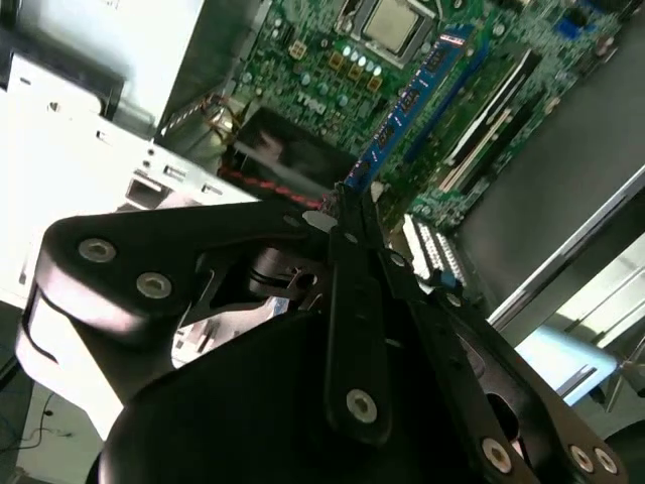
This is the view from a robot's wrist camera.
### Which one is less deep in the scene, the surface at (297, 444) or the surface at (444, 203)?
The surface at (297, 444)

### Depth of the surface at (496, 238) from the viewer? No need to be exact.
33 centimetres

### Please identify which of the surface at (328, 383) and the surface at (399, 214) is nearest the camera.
The surface at (328, 383)

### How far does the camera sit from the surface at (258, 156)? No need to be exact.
22 centimetres

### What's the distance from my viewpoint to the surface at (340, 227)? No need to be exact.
13 centimetres

